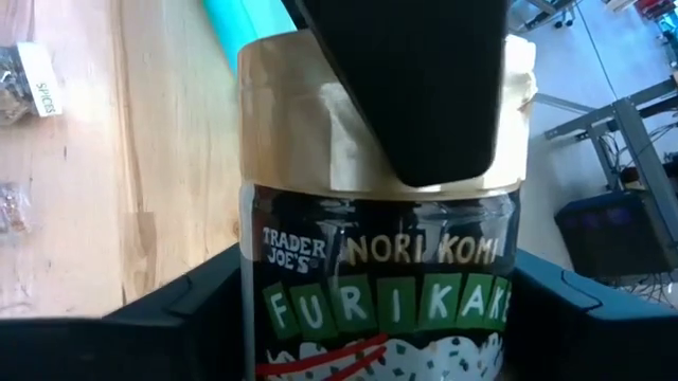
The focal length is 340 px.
the furikake jar at (379, 264) depth estimate: 0.057 meters
the surface at (567, 321) z distance from camera: 0.065 meters
nearer the camera, the surface at (622, 47) or the surface at (498, 216): The surface at (498, 216)
proximity winner the surface at (620, 85) vs the surface at (198, 170): The surface at (198, 170)
